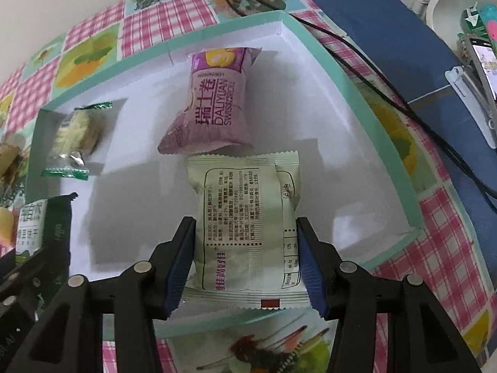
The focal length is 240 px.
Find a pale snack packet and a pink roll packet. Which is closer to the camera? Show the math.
Pale snack packet: at (247, 216), depth: about 11.0 cm
Pink roll packet: at (217, 104), depth: about 14.5 cm
Comparison: 11.0 < 14.5
Answer: pale snack packet
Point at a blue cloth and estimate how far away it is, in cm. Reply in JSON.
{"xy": [383, 4], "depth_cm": 25.7}
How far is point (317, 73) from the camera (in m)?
0.19
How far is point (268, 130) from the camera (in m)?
0.17
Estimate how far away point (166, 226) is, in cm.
15.2
